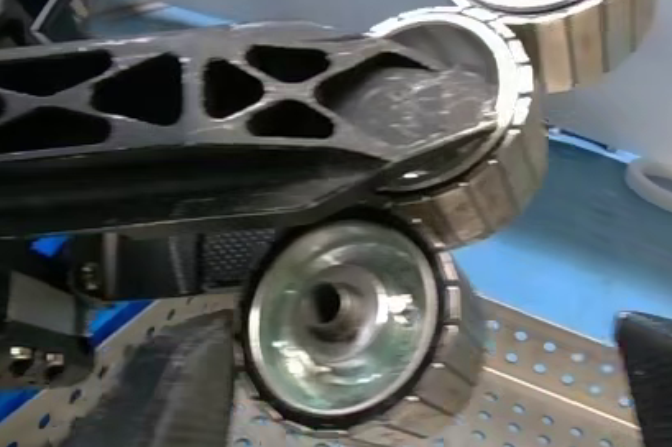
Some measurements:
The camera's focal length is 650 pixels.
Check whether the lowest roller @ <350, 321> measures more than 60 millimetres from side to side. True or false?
False.

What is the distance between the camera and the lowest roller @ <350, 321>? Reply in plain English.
101 millimetres from the camera.

